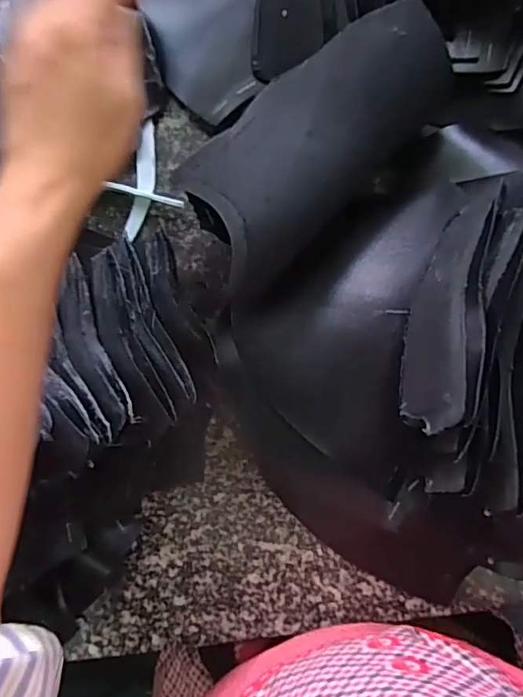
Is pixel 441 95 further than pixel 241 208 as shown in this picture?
Yes

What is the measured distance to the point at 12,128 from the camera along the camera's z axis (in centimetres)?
24.7

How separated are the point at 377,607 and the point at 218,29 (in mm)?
414

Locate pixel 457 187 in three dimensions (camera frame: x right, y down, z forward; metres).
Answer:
(0.121, -0.100, 0.330)

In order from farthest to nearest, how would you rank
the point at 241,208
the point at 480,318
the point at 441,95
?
the point at 441,95, the point at 241,208, the point at 480,318

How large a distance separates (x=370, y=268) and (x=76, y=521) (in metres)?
0.24

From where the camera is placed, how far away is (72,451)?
31.5 centimetres

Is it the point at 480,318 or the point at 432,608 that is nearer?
the point at 480,318

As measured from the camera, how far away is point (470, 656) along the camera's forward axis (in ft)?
0.84

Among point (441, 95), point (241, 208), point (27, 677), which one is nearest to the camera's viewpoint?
point (27, 677)

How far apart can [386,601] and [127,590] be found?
0.17 m

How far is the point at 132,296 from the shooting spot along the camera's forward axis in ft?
1.09

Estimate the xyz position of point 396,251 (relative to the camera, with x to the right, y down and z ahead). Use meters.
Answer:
(0.083, -0.059, 0.327)

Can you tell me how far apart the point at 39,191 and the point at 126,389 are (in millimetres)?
130

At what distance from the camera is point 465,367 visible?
0.792 ft

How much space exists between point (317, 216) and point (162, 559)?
0.804 ft

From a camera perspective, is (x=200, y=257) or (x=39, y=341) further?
(x=200, y=257)

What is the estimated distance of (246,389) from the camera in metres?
0.34

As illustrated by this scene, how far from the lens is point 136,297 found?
0.33 metres

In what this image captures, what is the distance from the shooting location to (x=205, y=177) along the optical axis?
317 millimetres

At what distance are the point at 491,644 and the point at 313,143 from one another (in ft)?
1.31

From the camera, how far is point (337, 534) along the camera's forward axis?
34.1 centimetres

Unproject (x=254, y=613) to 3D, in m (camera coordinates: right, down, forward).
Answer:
(-0.005, 0.170, 0.347)
